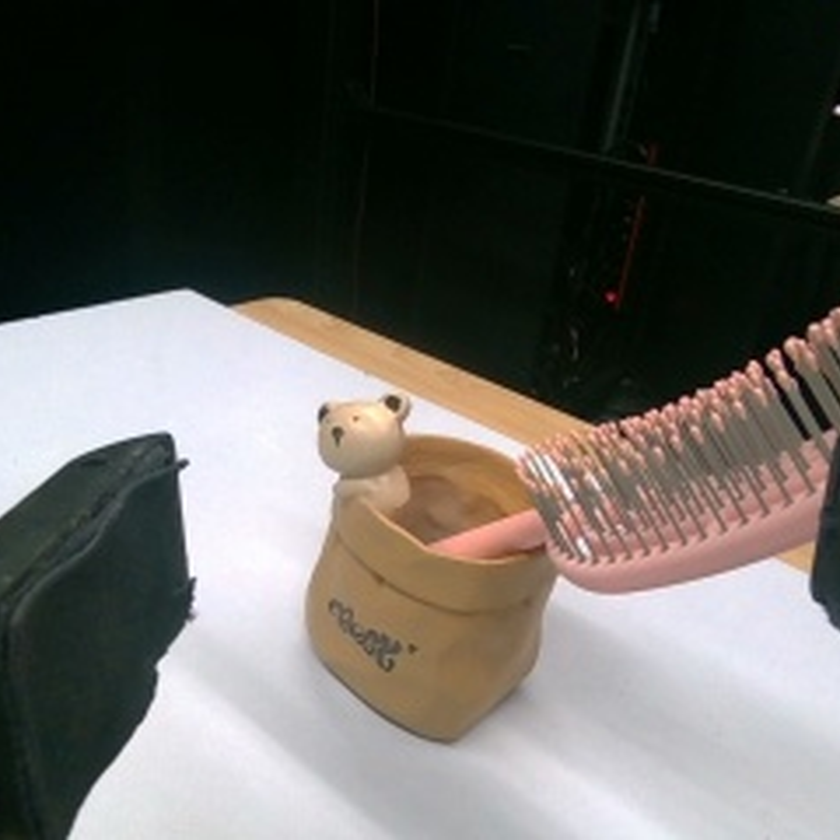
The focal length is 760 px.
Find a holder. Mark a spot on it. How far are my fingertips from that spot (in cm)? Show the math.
Where the fingertips would meet: pixel (496, 464), depth ≈ 11.2 cm
Holder: pixel (432, 607), depth ≈ 22.8 cm
Ahead = object depth - fingertip depth = 22.8 - 11.2 = 11.6 cm
Right of the fingertips ≈ -1.0 cm
Down from the fingertips ≈ 5.0 cm
Distance = sqrt(ahead^2 + right^2 + down^2) = sqrt(11.6^2 + (-1.0)^2 + 5.0^2) = 12.7 cm
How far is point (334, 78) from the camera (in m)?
1.317
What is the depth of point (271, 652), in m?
0.280
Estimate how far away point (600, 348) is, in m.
1.937
